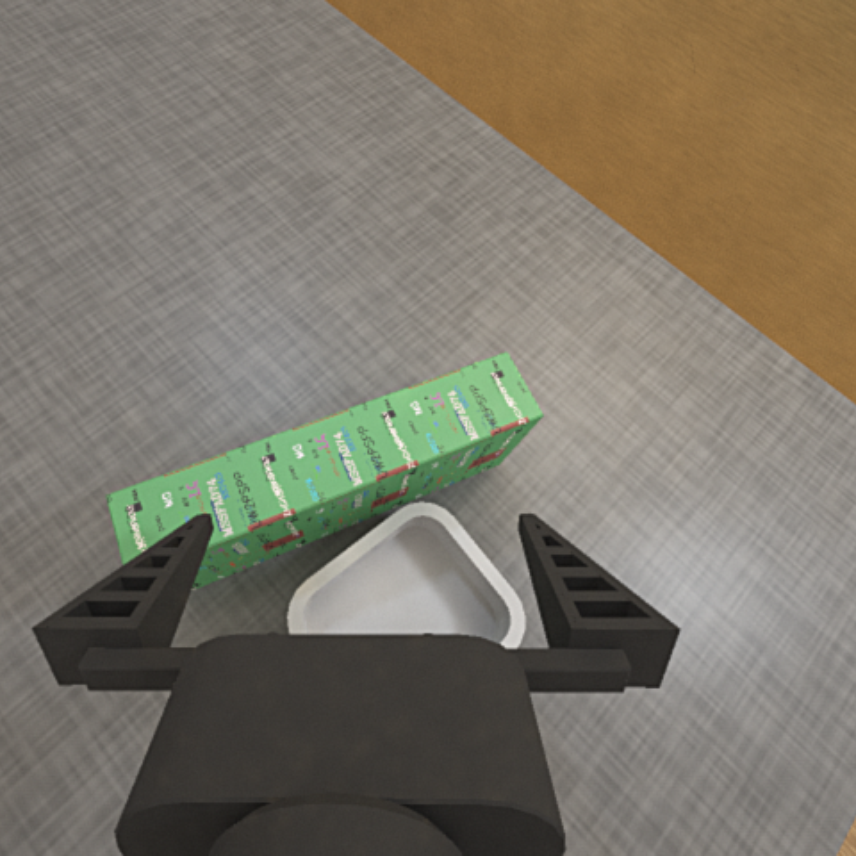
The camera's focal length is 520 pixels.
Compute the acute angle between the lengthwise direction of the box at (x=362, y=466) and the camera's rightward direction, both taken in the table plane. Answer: 25 degrees
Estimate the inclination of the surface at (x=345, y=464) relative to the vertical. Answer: 90 degrees
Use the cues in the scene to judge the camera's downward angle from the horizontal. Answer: 66 degrees
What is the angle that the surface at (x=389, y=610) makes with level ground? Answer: 0 degrees
